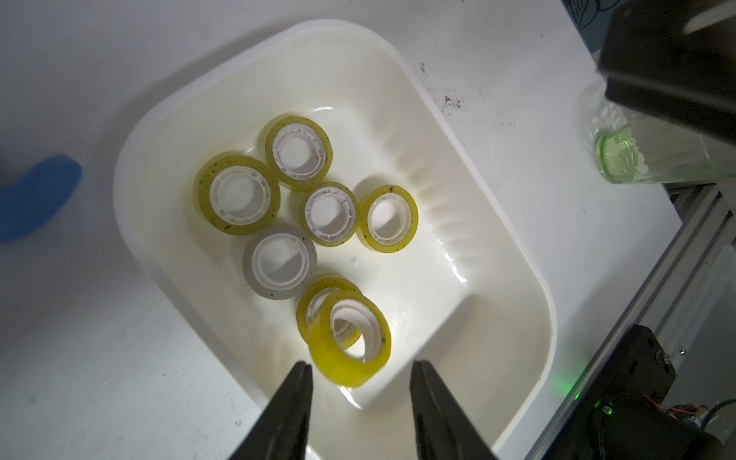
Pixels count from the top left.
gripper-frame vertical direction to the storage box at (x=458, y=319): down
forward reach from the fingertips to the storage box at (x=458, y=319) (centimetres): 9.9
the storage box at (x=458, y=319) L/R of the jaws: right
